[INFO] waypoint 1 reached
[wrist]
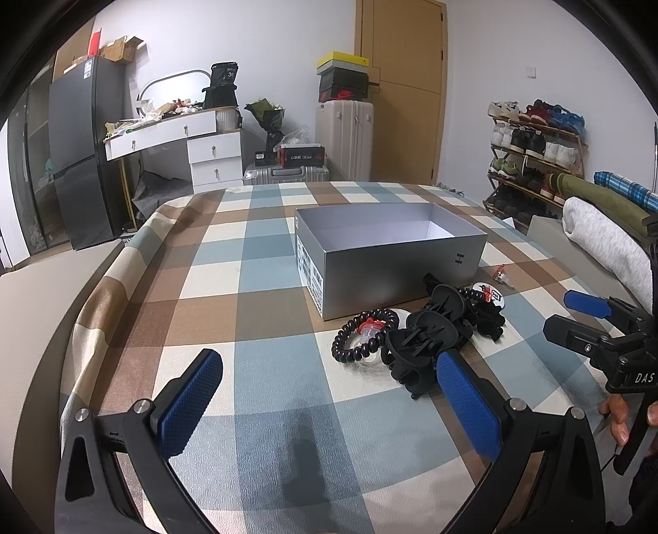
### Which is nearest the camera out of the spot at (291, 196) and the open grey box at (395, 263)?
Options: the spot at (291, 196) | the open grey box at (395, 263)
the open grey box at (395, 263)

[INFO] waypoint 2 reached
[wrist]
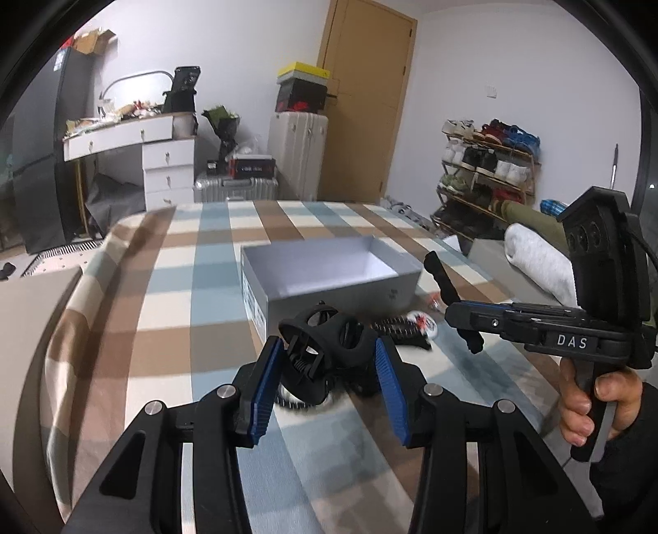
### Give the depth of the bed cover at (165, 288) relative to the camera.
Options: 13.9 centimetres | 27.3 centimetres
27.3 centimetres

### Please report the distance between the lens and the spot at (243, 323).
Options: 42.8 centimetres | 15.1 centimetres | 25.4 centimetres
25.4 centimetres

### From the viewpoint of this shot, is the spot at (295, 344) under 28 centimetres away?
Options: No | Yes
Yes

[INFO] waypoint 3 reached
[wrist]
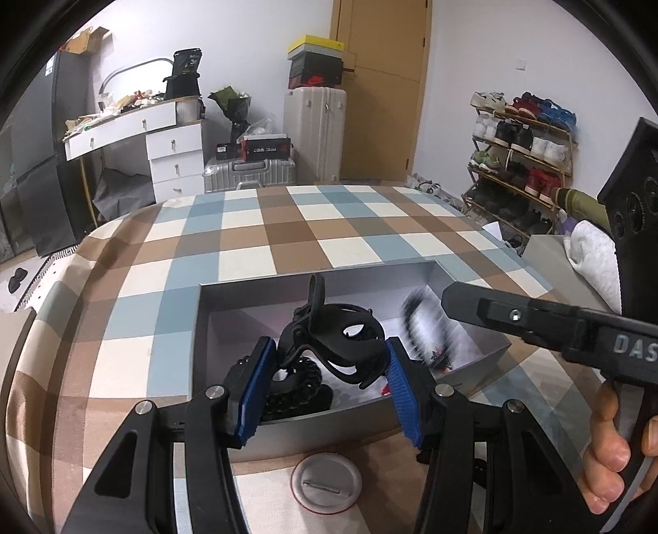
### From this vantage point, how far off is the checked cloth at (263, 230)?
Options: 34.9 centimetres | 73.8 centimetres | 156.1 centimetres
34.9 centimetres

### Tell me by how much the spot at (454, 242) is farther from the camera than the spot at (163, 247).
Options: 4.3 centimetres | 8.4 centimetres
8.4 centimetres

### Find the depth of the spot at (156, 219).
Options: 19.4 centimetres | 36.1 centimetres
36.1 centimetres

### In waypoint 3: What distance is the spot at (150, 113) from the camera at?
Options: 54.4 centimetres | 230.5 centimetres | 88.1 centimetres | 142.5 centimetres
88.1 centimetres

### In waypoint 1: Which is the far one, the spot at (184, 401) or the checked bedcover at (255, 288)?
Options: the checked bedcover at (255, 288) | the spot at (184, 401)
the checked bedcover at (255, 288)

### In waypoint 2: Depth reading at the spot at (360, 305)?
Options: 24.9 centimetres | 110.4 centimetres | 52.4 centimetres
24.9 centimetres

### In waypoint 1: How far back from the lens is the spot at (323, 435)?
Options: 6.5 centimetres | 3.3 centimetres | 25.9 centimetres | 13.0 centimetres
13.0 centimetres

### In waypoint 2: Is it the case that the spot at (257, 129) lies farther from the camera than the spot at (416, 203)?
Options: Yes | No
No

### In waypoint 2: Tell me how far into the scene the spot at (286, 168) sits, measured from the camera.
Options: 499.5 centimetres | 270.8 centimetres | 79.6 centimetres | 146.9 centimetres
146.9 centimetres

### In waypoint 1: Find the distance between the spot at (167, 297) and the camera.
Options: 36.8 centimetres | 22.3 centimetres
22.3 centimetres

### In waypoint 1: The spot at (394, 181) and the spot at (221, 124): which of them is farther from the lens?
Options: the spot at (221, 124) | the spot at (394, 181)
the spot at (394, 181)

